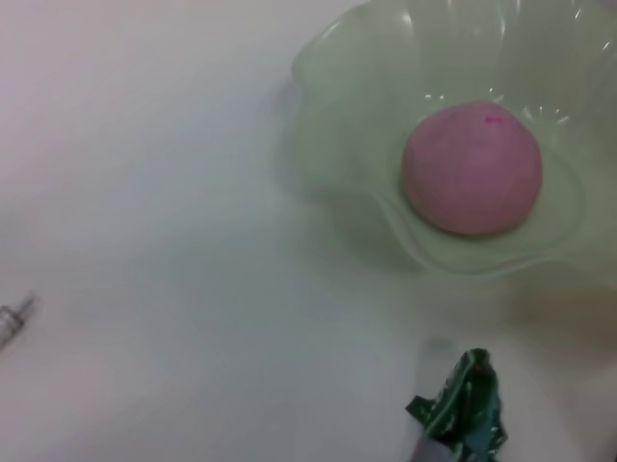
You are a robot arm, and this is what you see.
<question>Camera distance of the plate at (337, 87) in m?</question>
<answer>0.301</answer>
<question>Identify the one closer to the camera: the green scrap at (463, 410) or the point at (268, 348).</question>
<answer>green scrap at (463, 410)</answer>
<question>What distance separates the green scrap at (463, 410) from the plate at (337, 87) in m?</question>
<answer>0.174</answer>
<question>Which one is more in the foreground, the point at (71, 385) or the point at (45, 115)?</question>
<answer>point at (71, 385)</answer>
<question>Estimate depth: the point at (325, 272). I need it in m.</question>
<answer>0.269</answer>
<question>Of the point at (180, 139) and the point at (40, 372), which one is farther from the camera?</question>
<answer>point at (180, 139)</answer>
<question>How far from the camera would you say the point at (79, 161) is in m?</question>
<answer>0.311</answer>
